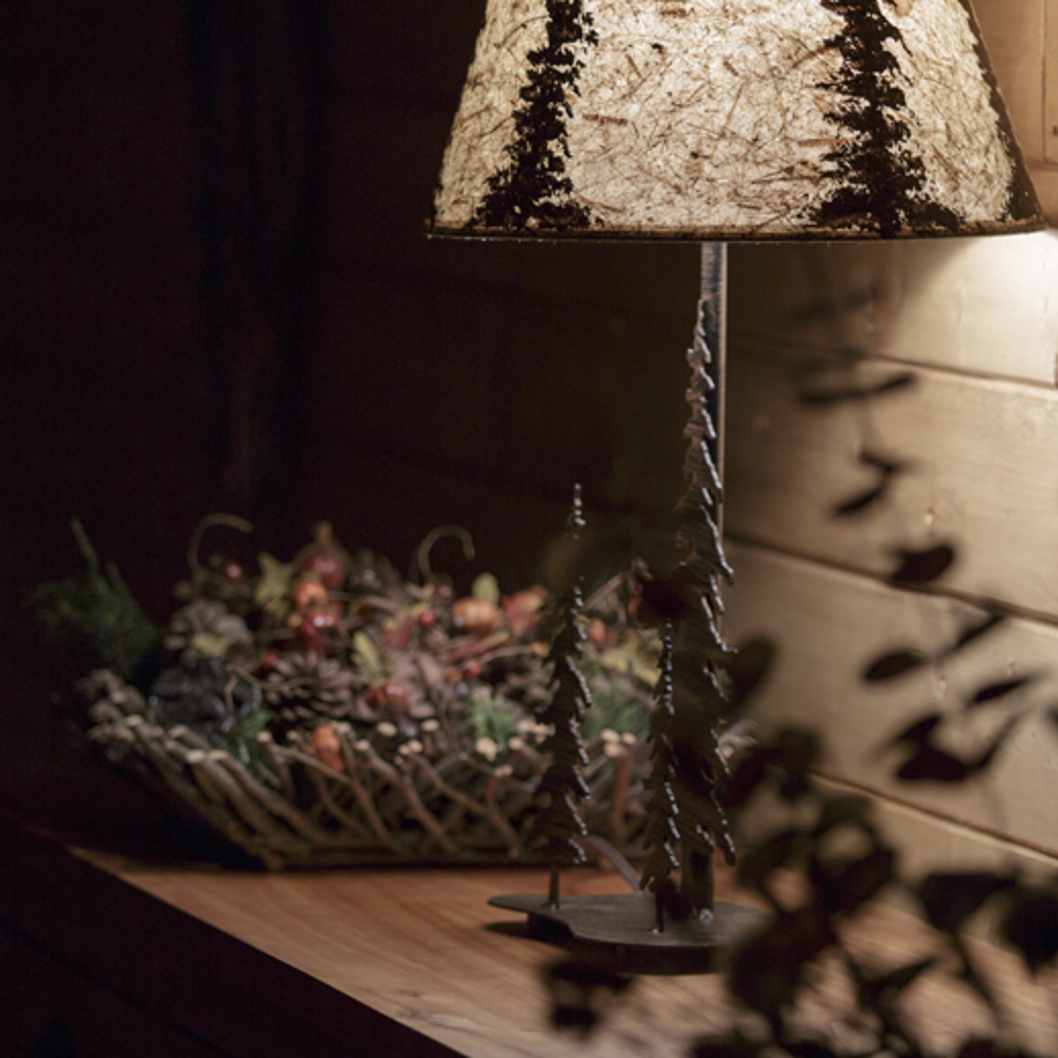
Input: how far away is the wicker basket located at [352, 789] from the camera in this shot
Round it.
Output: approximately 181 cm
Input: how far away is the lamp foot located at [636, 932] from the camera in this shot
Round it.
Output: approximately 168 cm
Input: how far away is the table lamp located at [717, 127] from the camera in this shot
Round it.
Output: approximately 150 cm
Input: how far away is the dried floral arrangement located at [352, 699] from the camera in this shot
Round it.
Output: approximately 183 cm
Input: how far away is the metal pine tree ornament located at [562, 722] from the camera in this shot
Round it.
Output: approximately 170 cm
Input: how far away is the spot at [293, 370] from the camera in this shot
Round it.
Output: approximately 242 cm
